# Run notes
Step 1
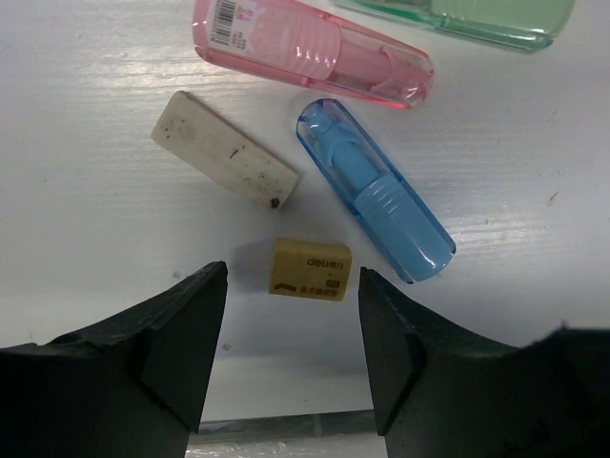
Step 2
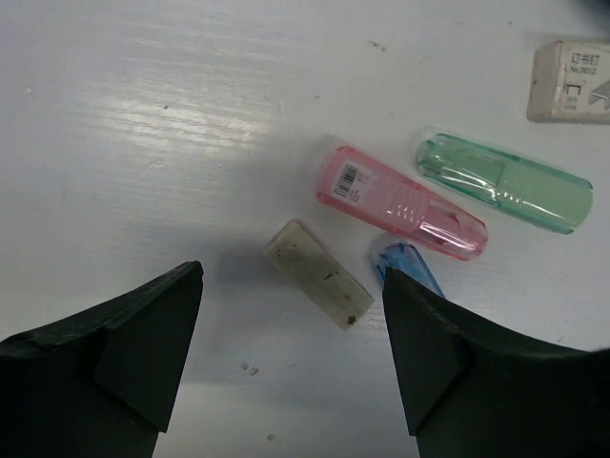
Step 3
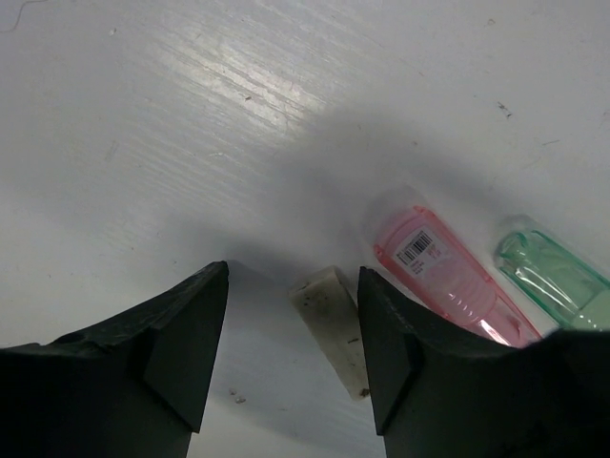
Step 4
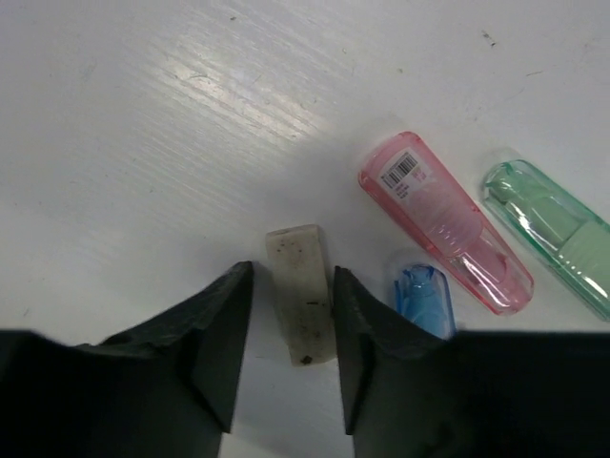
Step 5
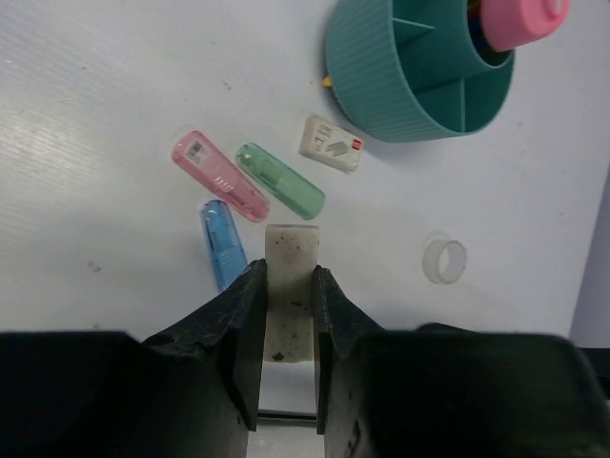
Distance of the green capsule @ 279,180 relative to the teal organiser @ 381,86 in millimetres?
Around 103 millimetres, point to point.
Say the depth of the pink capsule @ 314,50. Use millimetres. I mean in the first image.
It's 125 millimetres away.
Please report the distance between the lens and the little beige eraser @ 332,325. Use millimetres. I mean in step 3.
It's roughly 145 millimetres from the lens.
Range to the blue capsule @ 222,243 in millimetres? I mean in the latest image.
Around 278 millimetres.
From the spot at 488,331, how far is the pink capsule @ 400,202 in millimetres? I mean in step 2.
It's about 87 millimetres.
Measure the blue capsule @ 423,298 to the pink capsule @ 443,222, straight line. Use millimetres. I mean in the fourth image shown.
I get 30 millimetres.
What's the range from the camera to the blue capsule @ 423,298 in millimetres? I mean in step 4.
The blue capsule @ 423,298 sits about 144 millimetres away.
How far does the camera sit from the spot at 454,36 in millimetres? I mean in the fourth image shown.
Depth: 137 millimetres.
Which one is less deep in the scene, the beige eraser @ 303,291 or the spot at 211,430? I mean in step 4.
That would be the spot at 211,430.
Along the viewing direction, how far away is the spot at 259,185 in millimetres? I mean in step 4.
I'd estimate 145 millimetres.
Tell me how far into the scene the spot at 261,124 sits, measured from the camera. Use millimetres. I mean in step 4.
The depth is 141 millimetres.
